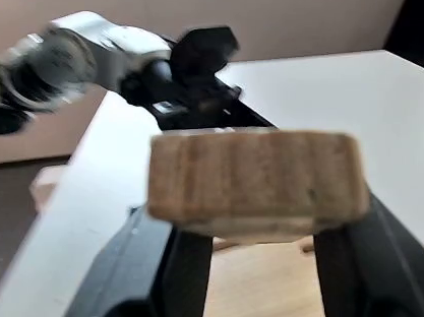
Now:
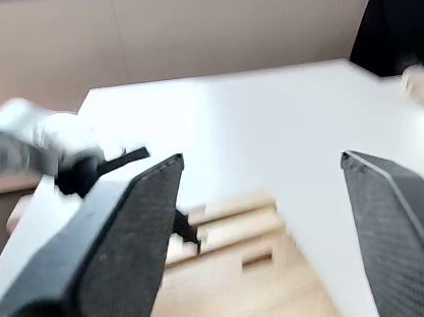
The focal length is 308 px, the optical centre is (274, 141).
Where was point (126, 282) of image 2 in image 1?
on the gripper
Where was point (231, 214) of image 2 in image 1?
hidden
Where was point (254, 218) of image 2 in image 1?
hidden
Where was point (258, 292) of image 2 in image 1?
hidden
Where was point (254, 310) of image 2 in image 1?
hidden
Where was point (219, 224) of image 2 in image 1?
hidden
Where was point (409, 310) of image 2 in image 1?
on the gripper
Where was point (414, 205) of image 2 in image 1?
on the gripper
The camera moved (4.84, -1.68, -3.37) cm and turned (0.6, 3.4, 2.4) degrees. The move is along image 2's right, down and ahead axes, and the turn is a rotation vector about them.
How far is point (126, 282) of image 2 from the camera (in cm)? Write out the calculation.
Match in image 1: it moves with the camera, so can't triangulate
Depth ≈ 6.7 cm
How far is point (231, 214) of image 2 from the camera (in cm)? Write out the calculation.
Match in image 1: hidden, so can't triangulate
Depth ≈ 38.8 cm
